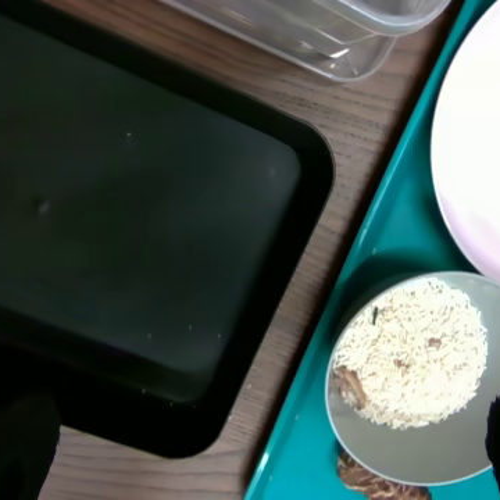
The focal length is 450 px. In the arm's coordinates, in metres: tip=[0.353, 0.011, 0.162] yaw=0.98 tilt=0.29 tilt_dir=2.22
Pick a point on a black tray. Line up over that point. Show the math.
Black tray: at (77, 196)
Going straight down, the gripper lands at: (245, 259)
Offset right in the image ~ -0.090 m
Offset up in the image ~ 0.036 m
Image right, in the arm's axes = (cos(yaw), sin(yaw)) = (cos(0.98), sin(0.98)) = (0.557, 0.830)
Image up, in the arm's axes = (-sin(yaw), cos(yaw)) = (-0.830, 0.557)
Move = offset right * image right + offset up * image up = -0.090 * (0.557, 0.830) + 0.036 * (-0.830, 0.557) = (-0.080, -0.055) m
Target = tip + move = (0.353, 0.011) + (-0.080, -0.055) = (0.273, -0.044) m
Distance to move = sqrt((-0.080)**2 + (-0.055)**2) = 0.097 m
Lined up before the move (within 0.02 m)? 0.097 >= 0.02, so no
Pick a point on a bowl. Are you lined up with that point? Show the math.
Bowl: at (429, 456)
Going straight down, the gripper lands at: (245, 259)
Offset right in the image ~ 0.104 m
Offset up in the image ~ -0.108 m
Image right, in the arm's axes = (cos(yaw), sin(yaw)) = (cos(0.98), sin(0.98)) = (0.557, 0.830)
Image up, in the arm's axes = (-sin(yaw), cos(yaw)) = (-0.830, 0.557)
Move = offset right * image right + offset up * image up = 0.104 * (0.557, 0.830) + (-0.108) * (-0.830, 0.557) = (0.148, 0.026) m
Target = tip + move = (0.353, 0.011) + (0.148, 0.026) = (0.501, 0.037) m
Distance to move = sqrt(0.148**2 + 0.026**2) = 0.150 m
Lined up (within 0.02 m)? 0.150 >= 0.02, so no
